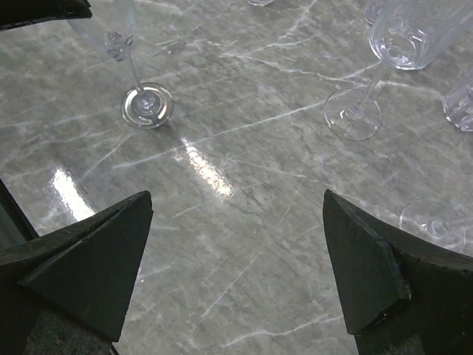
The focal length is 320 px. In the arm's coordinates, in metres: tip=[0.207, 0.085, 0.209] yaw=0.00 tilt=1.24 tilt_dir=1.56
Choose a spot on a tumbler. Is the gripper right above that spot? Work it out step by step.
Tumbler: pixel (470, 102)
Where the gripper would land: (240, 246)
Offset right in the picture ≈ 0.269 m
Offset up in the picture ≈ 0.159 m
Picture right, in the arm's axes = (cos(yaw), sin(yaw)) = (cos(0.00), sin(0.00)) = (1.000, 0.000)
Picture up, in the arm's axes = (-sin(yaw), cos(yaw)) = (0.000, 1.000)
Move = offset right · picture right + offset up · picture up = 0.269 · (1.000, 0.000) + 0.159 · (0.000, 1.000) = (0.269, 0.159) m
Goal = tip + move = (0.207, 0.085) + (0.269, 0.159) = (0.476, 0.244) m
Length of the move = √(0.269² + 0.159²) = 0.312 m
Lined up (within 0.02 m)? 0.312 ≥ 0.02, so no
